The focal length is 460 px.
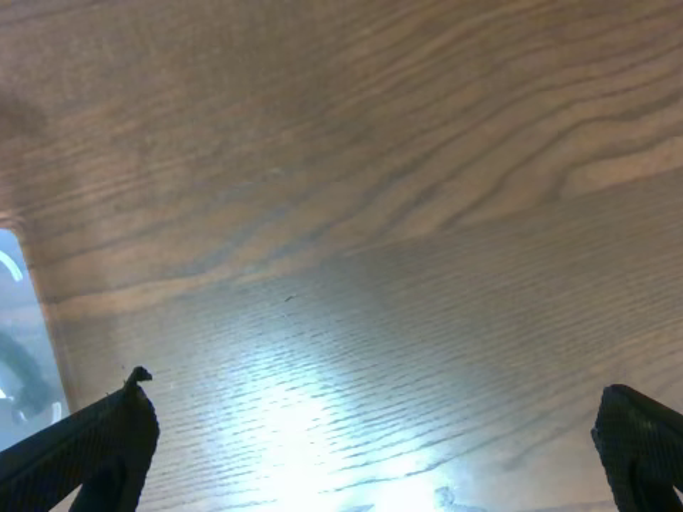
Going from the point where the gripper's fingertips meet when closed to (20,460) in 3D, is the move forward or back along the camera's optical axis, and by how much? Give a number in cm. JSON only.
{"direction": "back", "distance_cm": 2.7}

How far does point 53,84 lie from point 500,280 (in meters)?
0.312

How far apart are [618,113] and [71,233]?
36.1cm

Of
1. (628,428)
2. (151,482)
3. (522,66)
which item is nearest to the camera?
(628,428)

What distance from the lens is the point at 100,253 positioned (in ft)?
1.045

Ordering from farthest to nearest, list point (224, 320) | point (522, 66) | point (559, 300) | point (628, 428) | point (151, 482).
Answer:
point (151, 482), point (224, 320), point (559, 300), point (522, 66), point (628, 428)

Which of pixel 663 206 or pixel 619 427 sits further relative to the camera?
pixel 663 206

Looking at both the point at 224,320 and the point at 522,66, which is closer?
the point at 522,66

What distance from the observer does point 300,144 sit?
294mm

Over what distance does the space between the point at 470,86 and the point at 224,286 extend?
0.204m

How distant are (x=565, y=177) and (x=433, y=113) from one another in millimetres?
93

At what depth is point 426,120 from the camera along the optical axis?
0.284m

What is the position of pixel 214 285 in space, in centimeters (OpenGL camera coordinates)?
(-8.4, -2.0, -31.5)

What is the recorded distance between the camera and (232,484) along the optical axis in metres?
0.340

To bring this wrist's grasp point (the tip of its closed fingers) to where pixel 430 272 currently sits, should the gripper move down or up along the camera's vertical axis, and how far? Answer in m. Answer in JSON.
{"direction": "up", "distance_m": 0.024}

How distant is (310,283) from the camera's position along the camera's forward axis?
0.309 metres

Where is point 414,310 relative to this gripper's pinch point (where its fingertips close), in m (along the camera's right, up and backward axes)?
(0.043, -0.002, -0.211)

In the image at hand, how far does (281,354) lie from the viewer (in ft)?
1.048

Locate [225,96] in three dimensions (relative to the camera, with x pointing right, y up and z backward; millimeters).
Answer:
(-72, 100, -293)

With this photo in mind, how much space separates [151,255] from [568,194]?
10.82 inches

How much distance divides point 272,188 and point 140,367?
0.505 feet

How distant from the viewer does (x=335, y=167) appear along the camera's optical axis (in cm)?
29.5

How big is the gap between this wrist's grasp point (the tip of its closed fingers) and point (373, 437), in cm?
24.8

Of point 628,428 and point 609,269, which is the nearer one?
point 628,428

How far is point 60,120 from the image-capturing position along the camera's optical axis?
0.305 metres

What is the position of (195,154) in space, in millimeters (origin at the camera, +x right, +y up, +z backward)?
(-93, 65, -301)

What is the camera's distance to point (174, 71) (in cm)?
29.4
